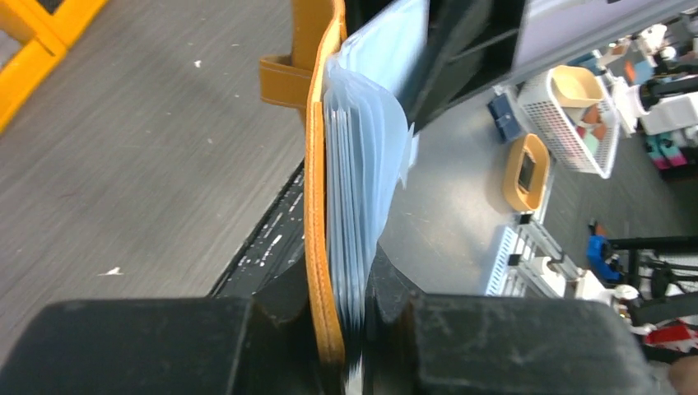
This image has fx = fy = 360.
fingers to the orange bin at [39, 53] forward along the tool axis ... 25 centimeters
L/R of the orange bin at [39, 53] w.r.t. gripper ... left
